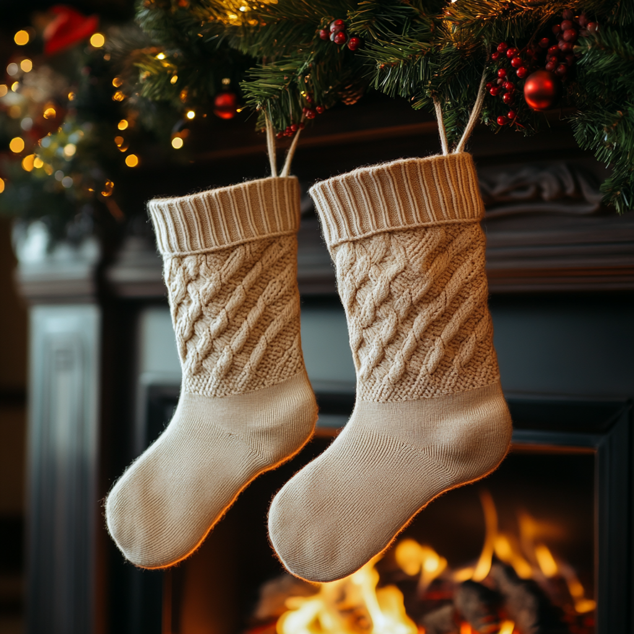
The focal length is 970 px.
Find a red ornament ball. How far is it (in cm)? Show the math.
Pixel: (542, 90)
Opposite edges: (535, 109), (548, 71)
Size in pixels = √((548 − 535)² + (109 − 71)²) = 40 px
Real size ≈ 3.9 cm
Depth = focal length × real size ÷ size in pixels = 970 × 3.9 ÷ 40 = 94.6 cm
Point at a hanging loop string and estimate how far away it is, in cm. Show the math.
Pixel: (473, 114)
Opposite edges: (456, 153), (485, 67)
Size in pixels = √((485 − 456)² + (153 − 67)²) = 91 px
Real size ≈ 9.0 cm
Depth = focal length × real size ÷ size in pixels = 970 × 9.0 ÷ 91 = 95.9 cm
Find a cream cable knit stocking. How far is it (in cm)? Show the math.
Pixel: (399, 365)
Opposite edges: (358, 568), (437, 156)
Size in pixels = √((437 − 358)² + (568 − 156)²) = 420 px
Real size ≈ 41.9 cm
Depth = focal length × real size ÷ size in pixels = 970 × 41.9 ÷ 420 = 96.8 cm
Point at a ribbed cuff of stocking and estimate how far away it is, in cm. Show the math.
Pixel: (399, 196)
Opposite edges: (317, 210), (477, 184)
Size in pixels = √((477 − 317)² + (210 − 184)²) = 162 px
Real size ≈ 15.9 cm
Depth = focal length × real size ÷ size in pixels = 970 × 15.9 ÷ 162 = 95.2 cm
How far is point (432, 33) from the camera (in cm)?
94.7
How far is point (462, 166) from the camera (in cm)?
94.7
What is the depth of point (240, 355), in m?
1.027
